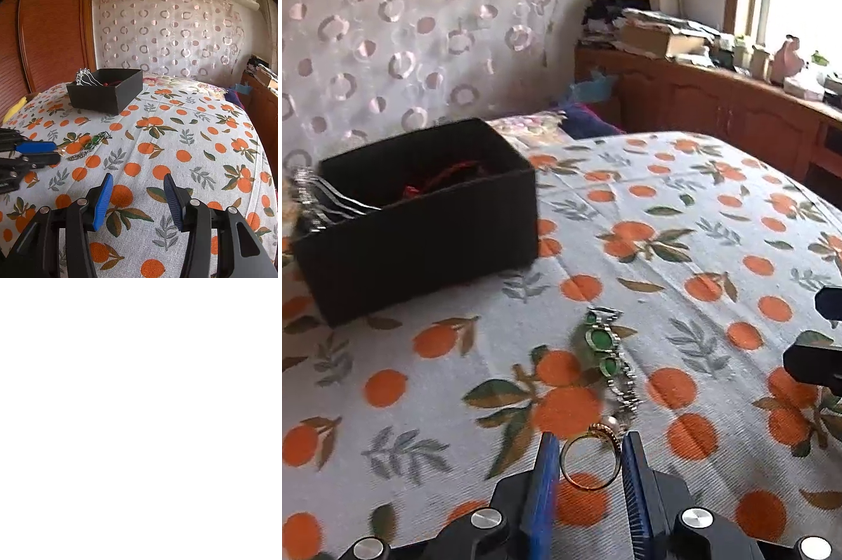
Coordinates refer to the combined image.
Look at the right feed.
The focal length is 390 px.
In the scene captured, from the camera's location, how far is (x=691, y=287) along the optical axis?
0.21m

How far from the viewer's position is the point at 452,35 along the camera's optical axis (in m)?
1.68

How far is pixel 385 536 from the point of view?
0.10 m

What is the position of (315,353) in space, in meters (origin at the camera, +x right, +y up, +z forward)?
(-0.130, -0.032, 0.173)

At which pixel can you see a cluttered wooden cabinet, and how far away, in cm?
(751, 105), 121.3 cm

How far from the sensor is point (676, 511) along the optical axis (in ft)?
0.23

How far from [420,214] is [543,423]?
0.11 m

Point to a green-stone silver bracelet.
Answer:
[609, 352]

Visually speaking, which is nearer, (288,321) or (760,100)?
(288,321)

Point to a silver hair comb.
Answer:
(307, 194)

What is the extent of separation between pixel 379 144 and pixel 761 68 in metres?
1.69

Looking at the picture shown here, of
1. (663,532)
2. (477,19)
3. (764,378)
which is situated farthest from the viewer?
(477,19)

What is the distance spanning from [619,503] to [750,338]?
0.349ft

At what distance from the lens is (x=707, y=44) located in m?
1.51

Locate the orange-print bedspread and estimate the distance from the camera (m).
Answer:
(720,270), 0.219 m

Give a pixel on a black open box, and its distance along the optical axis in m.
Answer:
(421, 245), 0.184 m

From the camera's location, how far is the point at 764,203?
297 mm

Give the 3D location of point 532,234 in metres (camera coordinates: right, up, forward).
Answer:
(-0.016, 0.025, 0.211)

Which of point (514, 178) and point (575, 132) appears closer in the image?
point (514, 178)

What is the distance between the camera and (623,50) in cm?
173.5

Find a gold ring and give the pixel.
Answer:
(589, 462)

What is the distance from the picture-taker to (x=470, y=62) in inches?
70.99

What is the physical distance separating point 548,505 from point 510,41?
7.272ft
